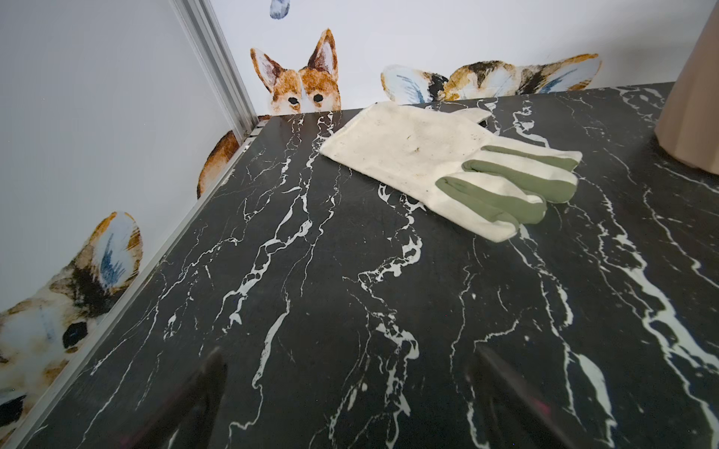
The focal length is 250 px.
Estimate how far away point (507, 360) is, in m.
0.151
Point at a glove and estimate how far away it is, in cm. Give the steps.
Position in the image: (413, 147)
Edge pixels: (355, 116), (546, 201)
Span in pixels = sqrt((546 - 355)^2 + (201 - 116)^2) = 209 px
Physical span: about 24.4 cm
Distance = focal length * physical span / span in pixels = 250 * 24.4 / 209 = 29.2 cm
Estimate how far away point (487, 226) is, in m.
0.205
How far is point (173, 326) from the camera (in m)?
0.205
